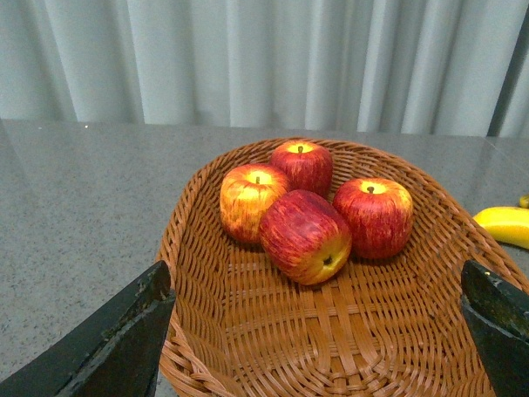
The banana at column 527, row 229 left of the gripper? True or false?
false
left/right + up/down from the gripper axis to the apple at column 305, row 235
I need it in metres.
right 0.010, down 0.084
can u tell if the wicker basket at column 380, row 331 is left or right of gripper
right
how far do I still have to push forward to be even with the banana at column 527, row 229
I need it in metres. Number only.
0.199
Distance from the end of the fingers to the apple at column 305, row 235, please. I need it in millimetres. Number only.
153
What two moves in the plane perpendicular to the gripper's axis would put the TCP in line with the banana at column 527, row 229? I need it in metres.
right 0.237, down 0.132
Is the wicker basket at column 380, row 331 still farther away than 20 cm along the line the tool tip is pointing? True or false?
false
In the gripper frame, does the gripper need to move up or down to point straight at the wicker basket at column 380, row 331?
down
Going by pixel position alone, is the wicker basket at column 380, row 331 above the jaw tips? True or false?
false
